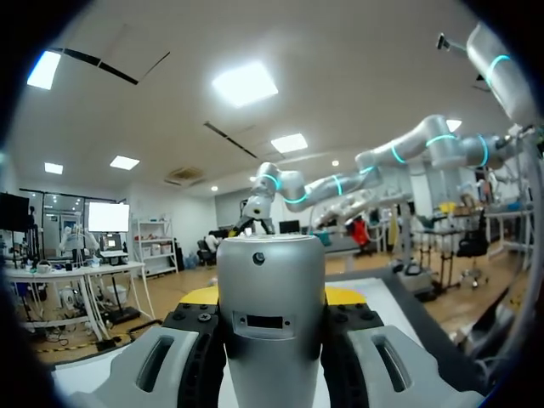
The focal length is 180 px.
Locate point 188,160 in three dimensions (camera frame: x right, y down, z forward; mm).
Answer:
(-1878, -1064, 3427)

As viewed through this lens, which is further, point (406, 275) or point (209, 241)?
point (209, 241)

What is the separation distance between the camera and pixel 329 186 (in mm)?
747

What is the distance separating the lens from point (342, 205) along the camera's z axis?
1723mm

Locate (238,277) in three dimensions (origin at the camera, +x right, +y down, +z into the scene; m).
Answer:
(-0.016, 0.029, 0.072)

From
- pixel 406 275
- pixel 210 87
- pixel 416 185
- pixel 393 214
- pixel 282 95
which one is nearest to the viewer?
pixel 406 275

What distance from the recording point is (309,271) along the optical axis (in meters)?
0.07

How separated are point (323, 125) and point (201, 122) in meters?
2.01

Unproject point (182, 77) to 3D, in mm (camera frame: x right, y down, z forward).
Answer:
(-1038, -1464, 1388)

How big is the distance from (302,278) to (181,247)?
567.2 cm

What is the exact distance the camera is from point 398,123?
2.57 m

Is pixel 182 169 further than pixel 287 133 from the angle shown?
Yes

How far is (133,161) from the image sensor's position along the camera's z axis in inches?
107.98

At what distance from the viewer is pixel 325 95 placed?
6.668 feet

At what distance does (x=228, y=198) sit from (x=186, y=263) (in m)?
2.46

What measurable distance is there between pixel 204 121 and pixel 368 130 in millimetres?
2941

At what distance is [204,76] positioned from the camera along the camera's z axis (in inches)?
58.23

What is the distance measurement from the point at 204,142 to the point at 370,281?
319.2cm

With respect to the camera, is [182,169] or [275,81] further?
[182,169]

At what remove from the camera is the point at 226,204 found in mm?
5675

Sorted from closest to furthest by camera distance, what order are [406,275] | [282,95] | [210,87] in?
[406,275]
[210,87]
[282,95]

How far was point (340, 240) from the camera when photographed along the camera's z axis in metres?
2.22

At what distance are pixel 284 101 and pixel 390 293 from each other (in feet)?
8.06
